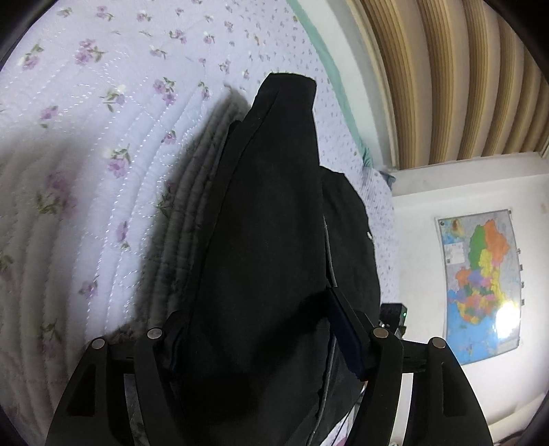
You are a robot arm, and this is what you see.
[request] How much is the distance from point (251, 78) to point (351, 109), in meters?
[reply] 0.677 meters.
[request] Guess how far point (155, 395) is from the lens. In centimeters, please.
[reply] 3.9 centimeters.
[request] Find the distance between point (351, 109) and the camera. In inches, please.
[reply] 27.5 inches.
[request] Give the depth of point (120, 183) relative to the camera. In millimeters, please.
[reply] 85 millimeters.
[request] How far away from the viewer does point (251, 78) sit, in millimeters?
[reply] 203 millimeters.
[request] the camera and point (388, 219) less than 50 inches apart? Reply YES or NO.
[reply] YES.
